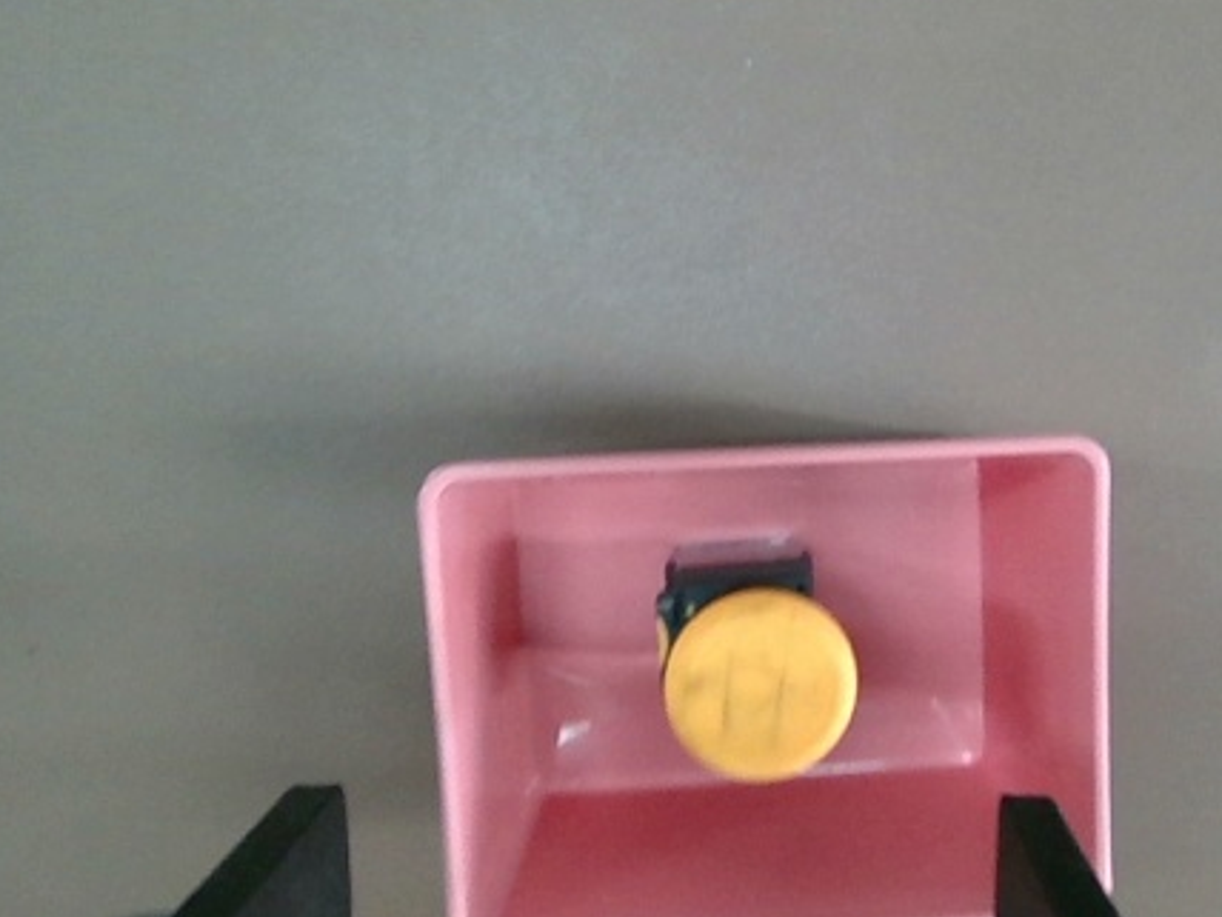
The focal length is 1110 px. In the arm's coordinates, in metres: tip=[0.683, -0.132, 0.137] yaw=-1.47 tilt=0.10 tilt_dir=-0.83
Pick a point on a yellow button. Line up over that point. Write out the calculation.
Yellow button: at (760, 681)
Where the gripper would land: (675, 702)
Gap right in the picture ≈ 0.017 m
Gap up in the picture ≈ 0.003 m
Picture right, in the arm's axes = (cos(yaw), sin(yaw)) = (cos(-1.47), sin(-1.47)) = (0.101, -0.995)
Picture up, in the arm's axes = (-sin(yaw), cos(yaw)) = (0.995, 0.101)
Move = gap right · picture right + gap up · picture up = 0.017 · (0.101, -0.995) + 0.003 · (0.995, 0.101) = (0.005, -0.017) m
Goal = tip + move = (0.683, -0.132) + (0.005, -0.017) = (0.688, -0.149) m
Distance to move = √(0.005² + (-0.017)²) = 0.018 m
Already lined up (within 0.02 m)? 0.018 < 0.02, so yes
